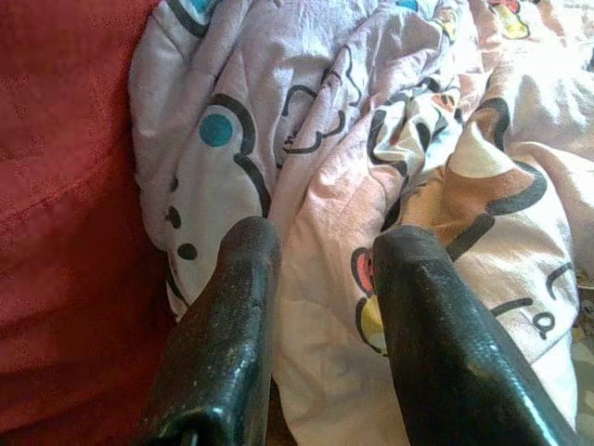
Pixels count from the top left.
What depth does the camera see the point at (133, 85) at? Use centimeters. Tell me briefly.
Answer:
Close to 29.1 centimeters.
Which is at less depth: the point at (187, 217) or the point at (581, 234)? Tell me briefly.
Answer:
The point at (581, 234) is closer.
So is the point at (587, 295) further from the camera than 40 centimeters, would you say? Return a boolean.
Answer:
false
